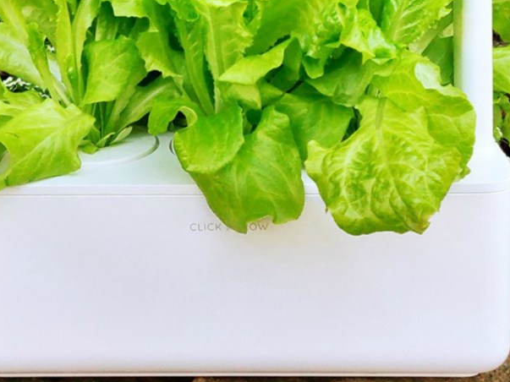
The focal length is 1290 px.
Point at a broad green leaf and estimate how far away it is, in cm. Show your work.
Location: (384, 171)
Endpoints: (320, 192), (455, 148)
Size in pixels = sqrt((455 - 320)^2 + (192 - 148)^2) = 142 px
Actual size ≈ 6.8 cm
Depth = focal length * actual size / size in pixels = 1290 * 6.8 / 142 = 61.8 cm
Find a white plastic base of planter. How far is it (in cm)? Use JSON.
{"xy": [223, 283], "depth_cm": 65.8}
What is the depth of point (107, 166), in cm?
67.2
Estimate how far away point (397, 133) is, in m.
0.625
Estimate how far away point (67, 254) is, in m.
0.660
